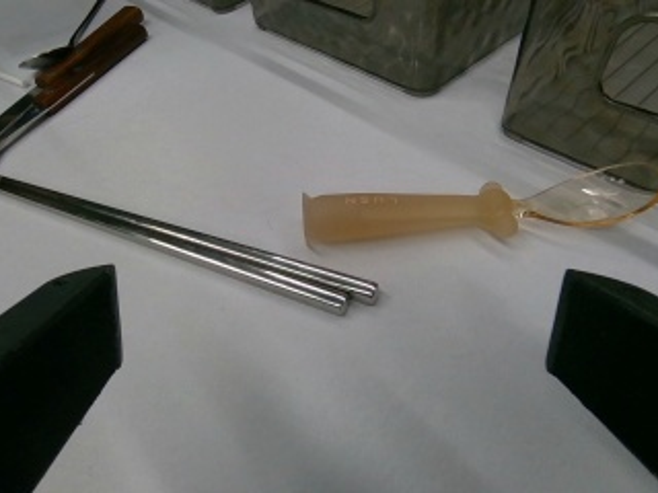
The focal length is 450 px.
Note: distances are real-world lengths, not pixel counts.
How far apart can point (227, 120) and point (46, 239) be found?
0.109m

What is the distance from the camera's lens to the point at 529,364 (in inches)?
5.69

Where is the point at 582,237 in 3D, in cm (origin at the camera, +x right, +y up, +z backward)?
(9.3, 0.3, -17.4)

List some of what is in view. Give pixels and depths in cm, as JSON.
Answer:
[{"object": "amber short-handled spoon", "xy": [426, 214], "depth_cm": 17.4}]

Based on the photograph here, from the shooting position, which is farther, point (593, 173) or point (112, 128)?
point (112, 128)

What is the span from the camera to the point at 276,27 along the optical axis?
11.35 inches

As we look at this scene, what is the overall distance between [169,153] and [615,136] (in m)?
0.196

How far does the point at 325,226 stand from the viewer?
173 millimetres

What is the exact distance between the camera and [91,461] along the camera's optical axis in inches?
5.16

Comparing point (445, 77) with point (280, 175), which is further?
point (445, 77)

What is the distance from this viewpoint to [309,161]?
21.2 centimetres

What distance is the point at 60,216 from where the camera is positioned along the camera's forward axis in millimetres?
201

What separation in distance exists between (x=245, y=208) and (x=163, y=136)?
0.078 m

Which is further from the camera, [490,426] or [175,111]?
[175,111]

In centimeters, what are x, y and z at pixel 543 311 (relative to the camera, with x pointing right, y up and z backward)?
(7.1, -2.2, -15.6)

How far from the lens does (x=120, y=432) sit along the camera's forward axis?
0.136 meters

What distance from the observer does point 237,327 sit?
0.158 metres

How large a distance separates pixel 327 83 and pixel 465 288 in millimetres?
148
